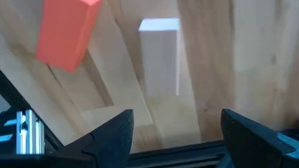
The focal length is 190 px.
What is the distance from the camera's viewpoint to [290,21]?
150 mm

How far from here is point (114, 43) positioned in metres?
0.169

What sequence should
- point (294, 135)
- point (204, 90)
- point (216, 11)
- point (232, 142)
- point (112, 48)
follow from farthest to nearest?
1. point (294, 135)
2. point (204, 90)
3. point (112, 48)
4. point (216, 11)
5. point (232, 142)

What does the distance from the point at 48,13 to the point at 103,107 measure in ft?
0.372

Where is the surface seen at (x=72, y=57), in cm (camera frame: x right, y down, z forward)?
(-5.8, -2.0, 14.4)

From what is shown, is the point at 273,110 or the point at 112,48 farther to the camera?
the point at 273,110

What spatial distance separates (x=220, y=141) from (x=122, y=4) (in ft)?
0.648

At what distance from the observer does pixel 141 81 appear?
19.0cm

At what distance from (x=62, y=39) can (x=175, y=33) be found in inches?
3.18

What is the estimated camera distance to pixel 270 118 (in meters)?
0.211

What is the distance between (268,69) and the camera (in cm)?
17.5

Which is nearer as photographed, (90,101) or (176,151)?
(90,101)

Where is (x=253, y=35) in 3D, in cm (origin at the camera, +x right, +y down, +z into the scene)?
(9.2, -4.3, 15.8)

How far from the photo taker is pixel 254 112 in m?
0.207

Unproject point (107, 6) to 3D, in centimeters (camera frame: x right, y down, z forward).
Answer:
(-3.4, -6.3, 15.2)

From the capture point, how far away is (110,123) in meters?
0.085

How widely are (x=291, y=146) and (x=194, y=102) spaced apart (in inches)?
5.58

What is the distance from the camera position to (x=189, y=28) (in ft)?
0.519

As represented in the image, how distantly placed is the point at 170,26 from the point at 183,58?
0.043 metres

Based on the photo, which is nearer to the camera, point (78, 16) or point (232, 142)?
point (232, 142)

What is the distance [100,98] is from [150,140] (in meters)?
0.086

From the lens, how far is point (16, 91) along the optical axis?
20.3cm

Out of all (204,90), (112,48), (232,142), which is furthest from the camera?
(204,90)
